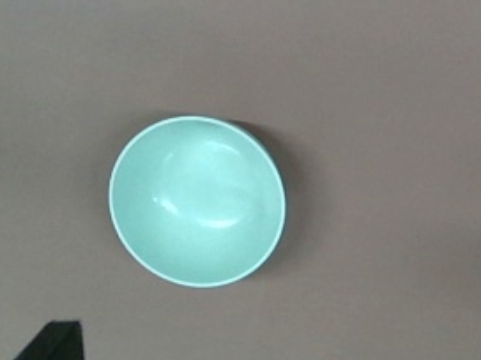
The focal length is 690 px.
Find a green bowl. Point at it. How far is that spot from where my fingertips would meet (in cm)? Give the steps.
Where the fingertips would meet: pixel (290, 341), depth ≈ 16.4 cm
Green bowl: pixel (197, 202), depth ≈ 56.3 cm
Ahead = object depth − fingertip depth = 56.3 − 16.4 = 39.9 cm
Right of the fingertips ≈ -10.3 cm
Down from the fingertips ≈ 3.0 cm
Total distance = √(ahead² + right² + down²) = √(39.9² + (-10.3)² + 3.0²) = 41.3 cm
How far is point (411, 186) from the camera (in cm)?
55.3
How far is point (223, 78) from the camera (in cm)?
54.9
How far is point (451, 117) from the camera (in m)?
0.540
